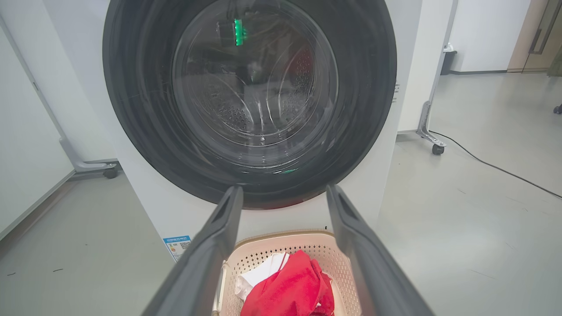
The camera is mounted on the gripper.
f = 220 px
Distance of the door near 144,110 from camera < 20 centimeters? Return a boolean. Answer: false
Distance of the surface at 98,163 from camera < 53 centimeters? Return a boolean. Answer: false
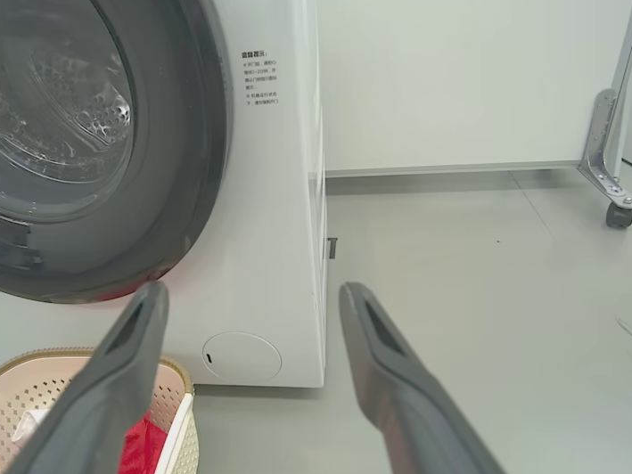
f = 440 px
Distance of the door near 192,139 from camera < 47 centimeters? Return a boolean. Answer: true
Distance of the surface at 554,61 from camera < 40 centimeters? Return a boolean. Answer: false
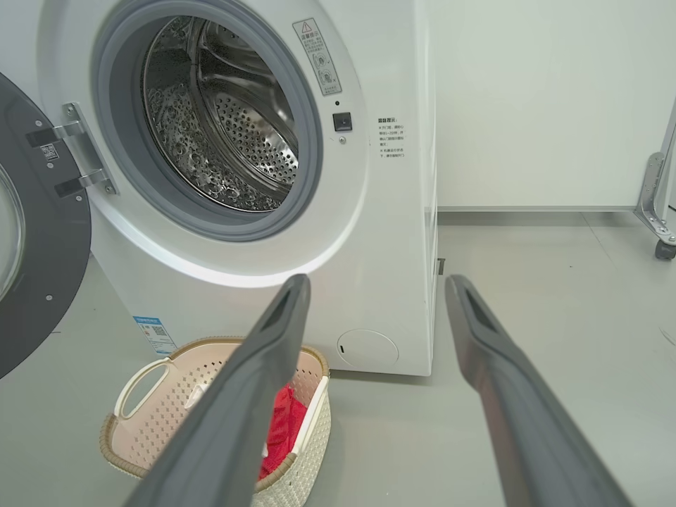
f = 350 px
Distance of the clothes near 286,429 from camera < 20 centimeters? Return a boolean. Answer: false
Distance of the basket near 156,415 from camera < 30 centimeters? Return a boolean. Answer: false
